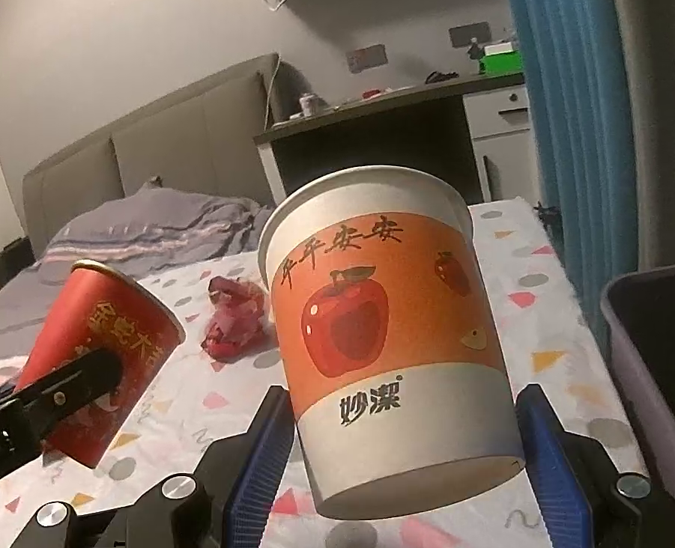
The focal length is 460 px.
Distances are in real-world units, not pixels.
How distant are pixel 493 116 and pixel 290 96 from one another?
95.8cm

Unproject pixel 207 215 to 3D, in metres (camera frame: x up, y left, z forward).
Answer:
(0.225, 0.511, 1.753)

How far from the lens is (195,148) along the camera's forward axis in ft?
6.310

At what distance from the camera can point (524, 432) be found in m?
0.099

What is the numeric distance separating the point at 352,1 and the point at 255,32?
18.12 inches

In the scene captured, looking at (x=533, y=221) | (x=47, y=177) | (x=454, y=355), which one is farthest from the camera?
(x=47, y=177)

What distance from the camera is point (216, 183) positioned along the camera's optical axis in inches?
75.28

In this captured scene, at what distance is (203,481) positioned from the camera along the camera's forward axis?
8.0 centimetres

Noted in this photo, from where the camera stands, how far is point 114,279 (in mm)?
196

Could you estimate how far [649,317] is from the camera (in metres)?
0.325

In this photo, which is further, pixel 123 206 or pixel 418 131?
pixel 123 206

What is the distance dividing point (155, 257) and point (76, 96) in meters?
1.433

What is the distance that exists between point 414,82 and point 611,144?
4.932 ft

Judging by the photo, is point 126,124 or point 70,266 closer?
point 70,266

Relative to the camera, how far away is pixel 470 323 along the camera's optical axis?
0.105 m

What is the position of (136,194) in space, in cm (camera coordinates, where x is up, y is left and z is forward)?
(36.2, 92.5, 196.4)

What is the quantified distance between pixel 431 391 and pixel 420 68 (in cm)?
200.9

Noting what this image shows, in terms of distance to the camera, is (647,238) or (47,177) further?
(47,177)

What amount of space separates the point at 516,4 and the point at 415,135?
1.969ft

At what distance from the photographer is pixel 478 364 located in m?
0.100

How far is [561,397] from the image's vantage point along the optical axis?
0.295 meters

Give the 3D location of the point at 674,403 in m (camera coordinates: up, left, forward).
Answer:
(-0.127, -0.323, 0.351)

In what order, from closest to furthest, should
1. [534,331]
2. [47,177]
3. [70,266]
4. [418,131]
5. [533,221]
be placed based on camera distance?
1. [534,331]
2. [533,221]
3. [418,131]
4. [70,266]
5. [47,177]
